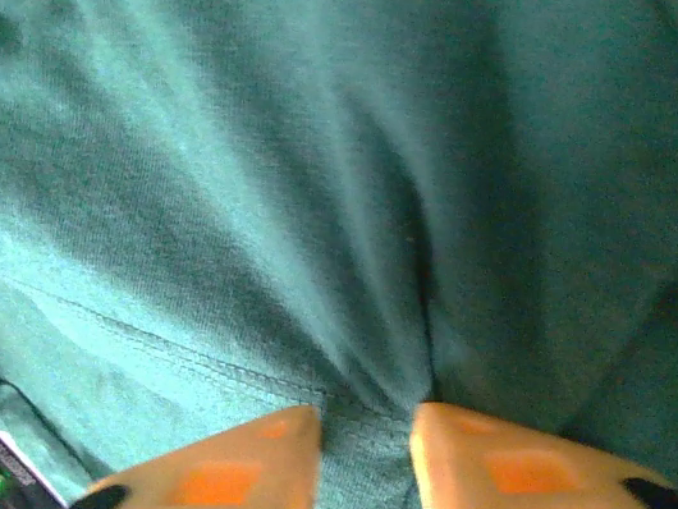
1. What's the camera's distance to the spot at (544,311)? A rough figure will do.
approx. 7 centimeters
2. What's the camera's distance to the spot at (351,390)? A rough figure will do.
approx. 9 centimeters
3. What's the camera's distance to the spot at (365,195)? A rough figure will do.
approx. 8 centimeters
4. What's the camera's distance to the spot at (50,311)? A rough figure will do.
approx. 14 centimeters
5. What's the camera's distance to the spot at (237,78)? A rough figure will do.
approx. 8 centimeters
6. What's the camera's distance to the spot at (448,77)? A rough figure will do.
approx. 6 centimeters
